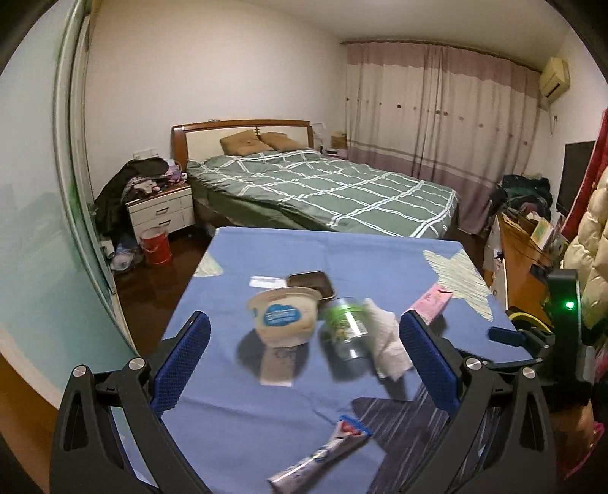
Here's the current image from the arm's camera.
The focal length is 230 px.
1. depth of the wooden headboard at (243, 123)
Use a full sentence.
Looking through the camera, the wooden headboard at (243, 123) is about 2.25 m away.
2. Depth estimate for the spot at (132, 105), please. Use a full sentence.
The spot at (132, 105) sits 1.37 m from the camera.
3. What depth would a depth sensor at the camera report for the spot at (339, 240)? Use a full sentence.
The spot at (339, 240) has a depth from the camera of 0.52 m.
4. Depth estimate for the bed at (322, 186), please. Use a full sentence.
The camera sees the bed at (322, 186) at a depth of 1.60 m.
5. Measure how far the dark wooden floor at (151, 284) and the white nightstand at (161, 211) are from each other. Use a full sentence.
The dark wooden floor at (151, 284) and the white nightstand at (161, 211) are 0.61 m apart.
